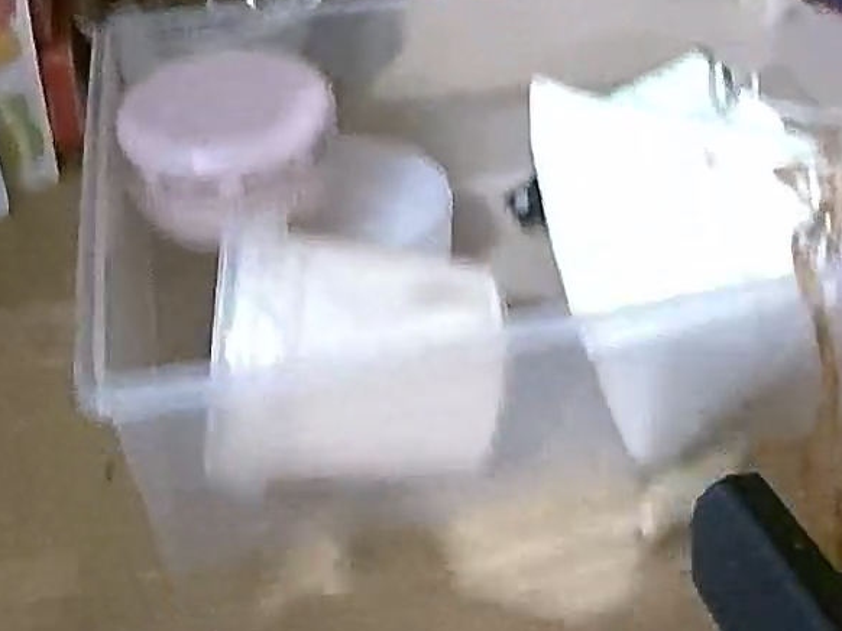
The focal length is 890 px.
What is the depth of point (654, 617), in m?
0.19
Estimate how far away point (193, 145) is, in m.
0.22
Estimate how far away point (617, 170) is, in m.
0.23
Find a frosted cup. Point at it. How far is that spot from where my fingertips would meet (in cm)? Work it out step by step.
Where the fingertips would meet: pixel (331, 465), depth ~ 13.1 cm
Frosted cup: pixel (356, 361), depth ~ 16.6 cm
Ahead = object depth - fingertip depth = 16.6 - 13.1 = 3.5 cm
Right of the fingertips ~ 0.5 cm
Down from the fingertips ~ -1.1 cm
Distance = sqrt(ahead**2 + right**2 + down**2) = sqrt(3.5**2 + 0.5**2 + (-1.1)**2) = 3.7 cm
